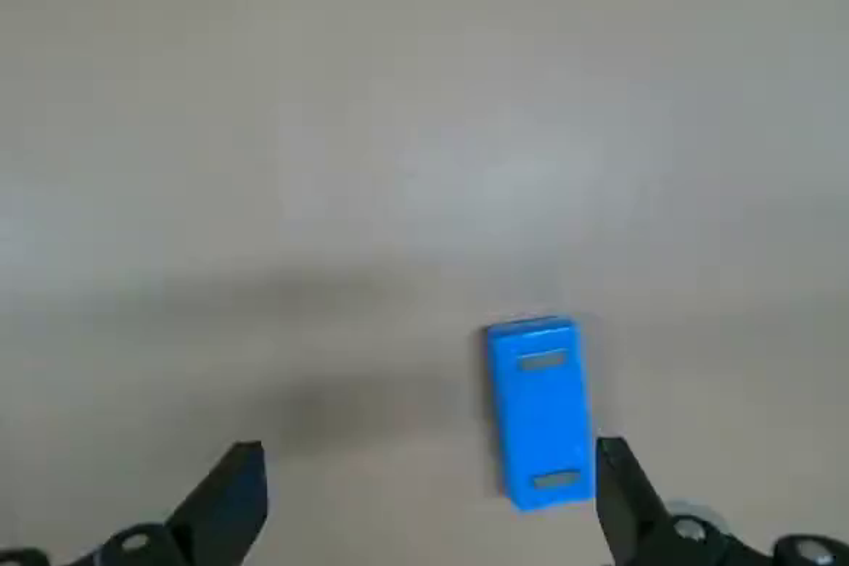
Input: how far ahead along the gripper direction is the eraser
Use m. Return JSON.
Output: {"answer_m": 0.177}
Input: Sideways distance, fingertips to the eraser? Use m. Return JSON. Positive means right.
Output: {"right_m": 0.053}
